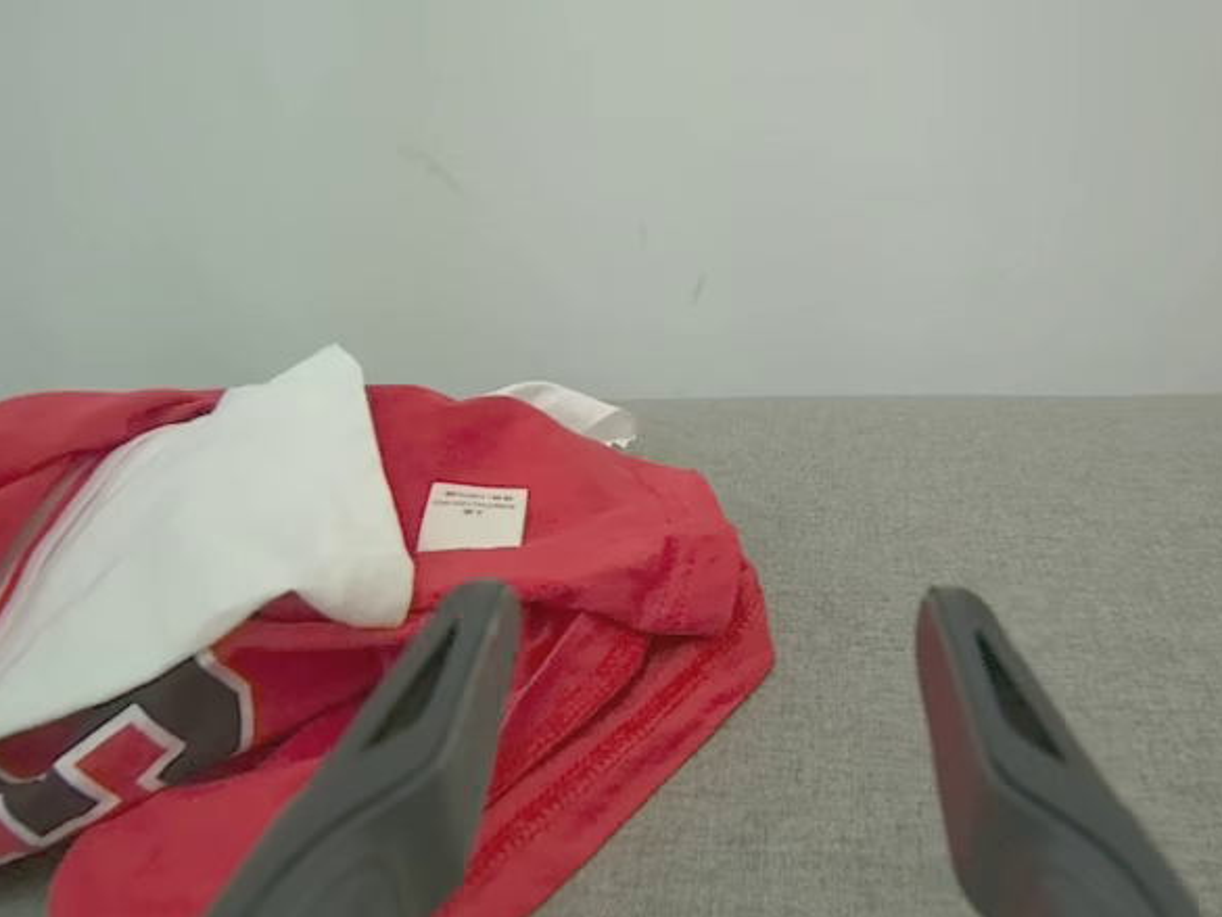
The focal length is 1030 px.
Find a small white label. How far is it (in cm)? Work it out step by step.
Position in the image: (475, 516)
Edges: (423, 518), (525, 518)
Size in pixels = 525 - 423 = 102 px
True size ≈ 2.5 cm
Distance = focal length * true size / size in pixels = 1030 * 2.5 / 102 = 25.2 cm
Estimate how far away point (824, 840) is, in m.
0.217
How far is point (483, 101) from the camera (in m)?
0.595
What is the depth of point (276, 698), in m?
0.218
